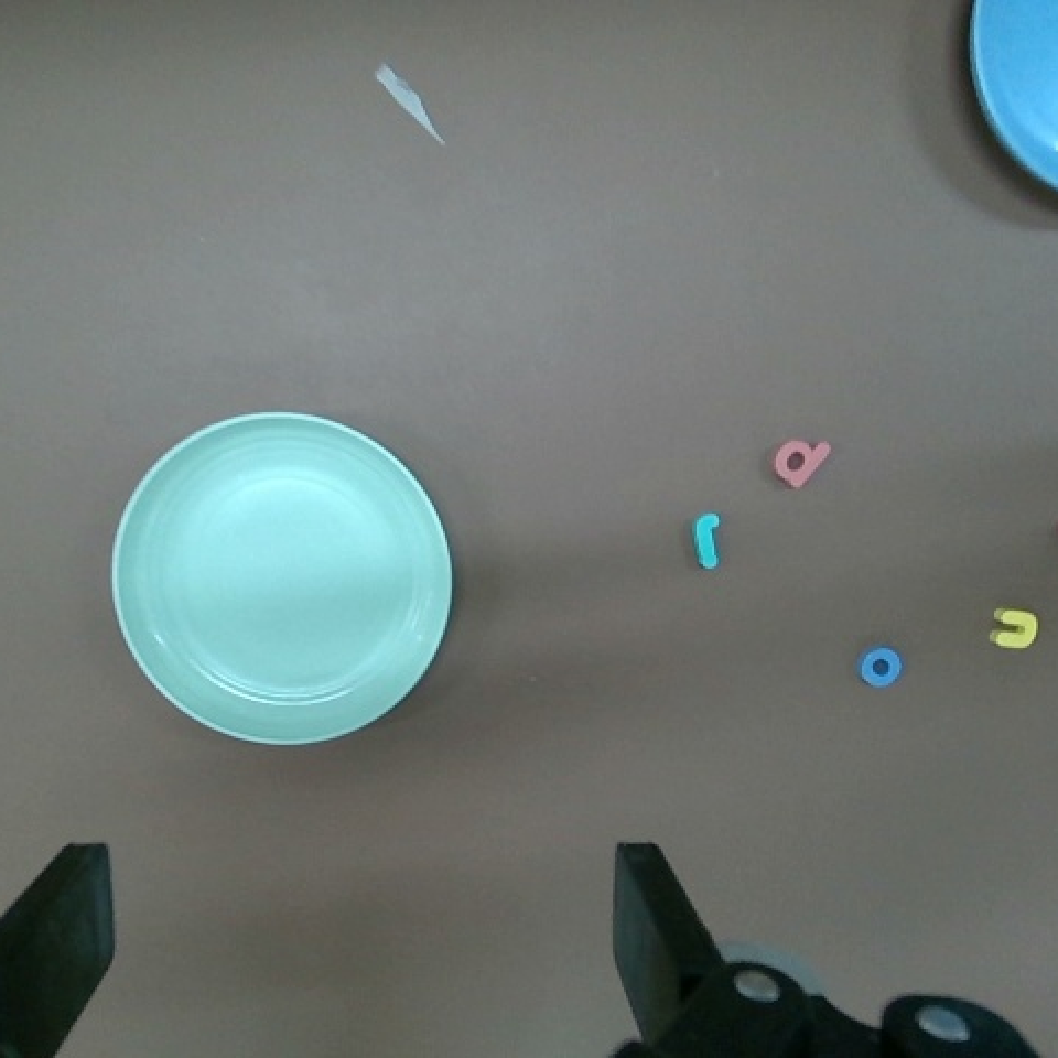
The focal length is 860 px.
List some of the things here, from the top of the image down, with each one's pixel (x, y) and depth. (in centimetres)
1. white plastic piece: [397, 87], 48.8 cm
2. pink letter: [796, 461], 51.9 cm
3. mint green plate: [283, 578], 51.7 cm

